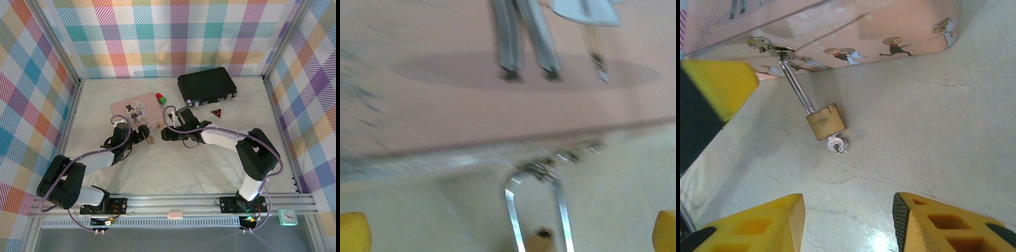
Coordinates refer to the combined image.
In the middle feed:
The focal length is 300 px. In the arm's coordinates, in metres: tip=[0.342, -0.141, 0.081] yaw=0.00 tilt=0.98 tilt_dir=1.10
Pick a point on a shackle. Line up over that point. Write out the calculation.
Shackle: at (535, 214)
Where the gripper would land: (438, 230)
Error right in the image ≈ 0.057 m
Error up in the image ≈ 0.009 m
Image right, in the arm's axes = (cos(yaw), sin(yaw)) = (cos(0.00), sin(0.00)) = (1.000, 0.000)
Image up, in the arm's axes = (-sin(yaw), cos(yaw)) = (0.000, 1.000)
Move = error right × image right + error up × image up = 0.057 × (1.000, 0.000) + 0.009 × (0.000, 1.000) = (0.057, 0.009) m
Target = tip + move = (0.342, -0.141) + (0.057, 0.009) = (0.399, -0.132) m
Length of the move = √(0.057² + 0.009²) = 0.058 m
Lined up already (within 0.02 m)? 0.058 ≥ 0.02, so no
